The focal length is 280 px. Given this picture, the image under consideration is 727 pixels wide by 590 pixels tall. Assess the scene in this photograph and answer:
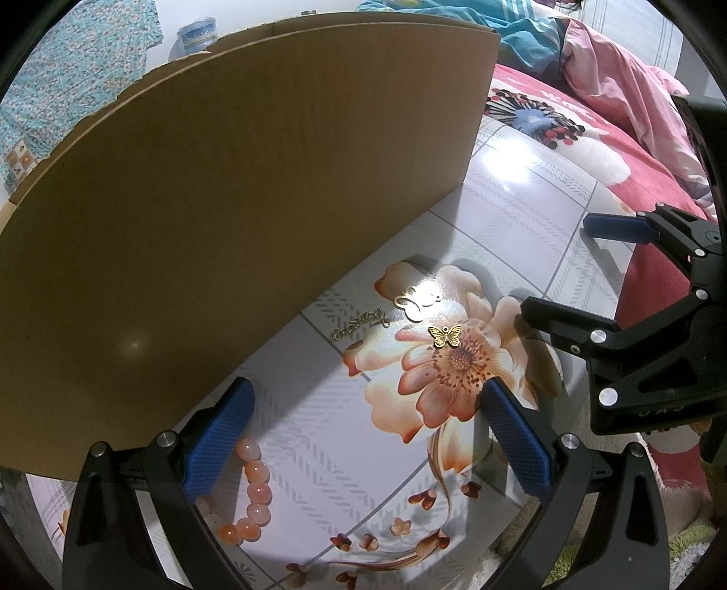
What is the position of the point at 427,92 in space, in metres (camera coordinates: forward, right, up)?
(0.079, 0.023, 0.078)

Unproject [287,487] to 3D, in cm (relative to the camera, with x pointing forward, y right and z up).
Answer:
(9.2, -3.1, -7.3)

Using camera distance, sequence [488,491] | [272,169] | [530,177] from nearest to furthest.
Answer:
[272,169]
[488,491]
[530,177]

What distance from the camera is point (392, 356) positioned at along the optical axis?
118 mm

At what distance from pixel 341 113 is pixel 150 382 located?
0.343 ft

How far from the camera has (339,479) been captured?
0.094m

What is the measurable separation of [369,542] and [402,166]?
15.3 centimetres

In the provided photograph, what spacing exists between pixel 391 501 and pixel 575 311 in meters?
0.108

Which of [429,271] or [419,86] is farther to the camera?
[429,271]

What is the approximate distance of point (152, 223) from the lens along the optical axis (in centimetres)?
4.5

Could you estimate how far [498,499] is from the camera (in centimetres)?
8.6

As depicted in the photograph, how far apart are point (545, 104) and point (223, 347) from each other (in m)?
0.371

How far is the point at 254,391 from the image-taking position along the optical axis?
11.1 cm

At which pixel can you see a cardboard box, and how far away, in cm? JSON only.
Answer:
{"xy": [227, 204], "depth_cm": 5.9}

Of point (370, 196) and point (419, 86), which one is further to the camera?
point (370, 196)

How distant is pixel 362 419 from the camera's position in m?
0.106

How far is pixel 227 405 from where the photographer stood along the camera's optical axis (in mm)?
85

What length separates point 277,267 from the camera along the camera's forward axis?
9.2 cm
